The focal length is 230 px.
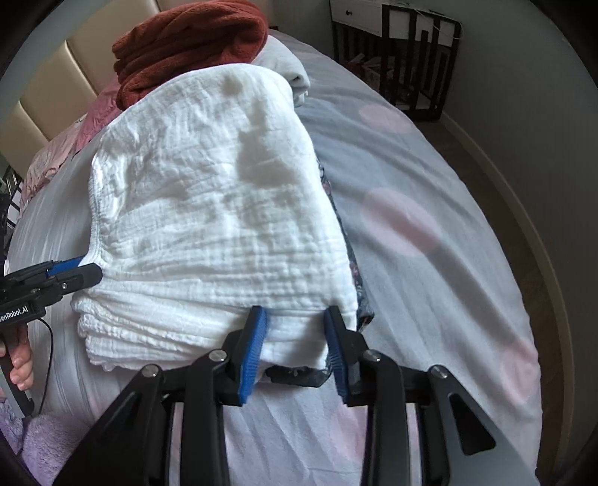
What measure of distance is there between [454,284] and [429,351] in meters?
0.057

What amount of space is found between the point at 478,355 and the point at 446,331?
0.039 meters

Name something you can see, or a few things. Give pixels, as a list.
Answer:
- dark crib (404, 49)
- dark floral garment (357, 284)

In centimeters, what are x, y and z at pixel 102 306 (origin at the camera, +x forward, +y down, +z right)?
(11.8, 3.7, -13.8)

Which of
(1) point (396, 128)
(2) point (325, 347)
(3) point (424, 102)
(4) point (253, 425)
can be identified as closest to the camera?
(2) point (325, 347)

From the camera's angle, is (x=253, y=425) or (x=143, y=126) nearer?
(x=253, y=425)

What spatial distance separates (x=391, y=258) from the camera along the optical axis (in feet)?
0.555

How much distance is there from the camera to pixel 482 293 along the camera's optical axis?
0.142 m

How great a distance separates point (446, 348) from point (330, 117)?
282mm

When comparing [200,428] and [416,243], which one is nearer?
[200,428]

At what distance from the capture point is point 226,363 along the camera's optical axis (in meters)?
0.074

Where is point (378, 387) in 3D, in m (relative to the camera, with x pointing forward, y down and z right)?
(0.060, 0.042, 0.026)

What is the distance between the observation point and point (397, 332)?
0.147 m

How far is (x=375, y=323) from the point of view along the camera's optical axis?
15.2cm

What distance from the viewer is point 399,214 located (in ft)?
0.604

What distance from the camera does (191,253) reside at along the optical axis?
121mm

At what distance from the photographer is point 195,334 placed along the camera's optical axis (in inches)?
4.24

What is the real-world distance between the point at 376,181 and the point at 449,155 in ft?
3.031
